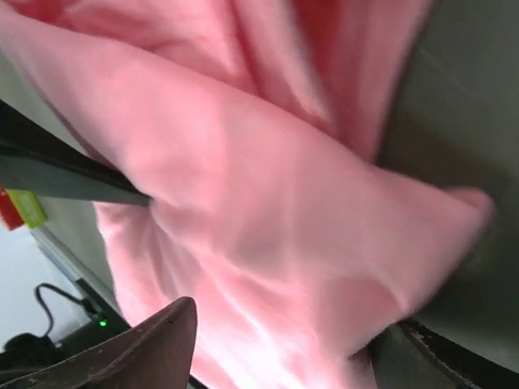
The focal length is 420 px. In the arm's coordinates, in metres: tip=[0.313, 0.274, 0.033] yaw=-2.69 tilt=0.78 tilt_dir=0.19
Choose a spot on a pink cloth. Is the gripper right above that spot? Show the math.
Pink cloth: at (236, 103)
Where the gripper would land: (283, 304)
Gap right in the picture: about -0.021 m
Gap up in the picture: about 0.066 m
Picture right, in the arm's axes = (cos(yaw), sin(yaw)) = (cos(-2.69), sin(-2.69)) = (-0.900, -0.436)
Picture up, in the arm's axes = (-sin(yaw), cos(yaw)) = (0.436, -0.900)
Move = gap right * picture right + gap up * picture up = -0.021 * (-0.900, -0.436) + 0.066 * (0.436, -0.900) = (0.048, -0.050) m
New position = tip + move = (0.313, 0.274) + (0.048, -0.050) = (0.361, 0.224) m
Length of the move = sqrt(0.048^2 + (-0.050)^2) = 0.069 m
Lined up (within 0.02 m)? 0.069 >= 0.02, so no
